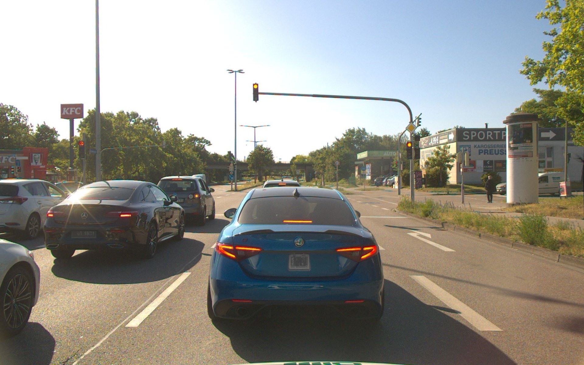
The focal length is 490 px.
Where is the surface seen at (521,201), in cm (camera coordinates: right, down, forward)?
(1031, 94, 2249)

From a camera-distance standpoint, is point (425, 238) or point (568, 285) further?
point (425, 238)

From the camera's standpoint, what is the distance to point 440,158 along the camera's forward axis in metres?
52.6

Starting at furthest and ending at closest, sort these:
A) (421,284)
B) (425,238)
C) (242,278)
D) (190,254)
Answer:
(425,238) > (190,254) > (421,284) > (242,278)

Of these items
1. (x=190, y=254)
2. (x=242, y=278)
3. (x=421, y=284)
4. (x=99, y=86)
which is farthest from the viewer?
(x=99, y=86)

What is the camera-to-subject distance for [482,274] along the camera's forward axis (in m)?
8.24

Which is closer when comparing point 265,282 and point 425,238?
point 265,282

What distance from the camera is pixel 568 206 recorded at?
18.5 m

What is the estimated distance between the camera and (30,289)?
5.08m

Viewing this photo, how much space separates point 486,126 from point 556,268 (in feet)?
164

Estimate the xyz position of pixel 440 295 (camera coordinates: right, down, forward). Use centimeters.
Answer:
(195, 149, 663)

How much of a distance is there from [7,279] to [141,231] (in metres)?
4.18

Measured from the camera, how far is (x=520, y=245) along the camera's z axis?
457 inches

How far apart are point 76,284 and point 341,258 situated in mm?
4488

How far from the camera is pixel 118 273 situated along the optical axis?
7.97 m

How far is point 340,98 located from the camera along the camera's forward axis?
81.3ft

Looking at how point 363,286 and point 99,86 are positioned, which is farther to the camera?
point 99,86

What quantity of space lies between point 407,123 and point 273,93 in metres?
6.90

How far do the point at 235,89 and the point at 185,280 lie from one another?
182 ft

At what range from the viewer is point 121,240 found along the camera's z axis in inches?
334

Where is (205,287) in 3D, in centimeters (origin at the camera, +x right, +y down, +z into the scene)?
(-129, 145, 695)

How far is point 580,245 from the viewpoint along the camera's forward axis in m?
9.62

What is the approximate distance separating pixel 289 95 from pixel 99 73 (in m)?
10.0
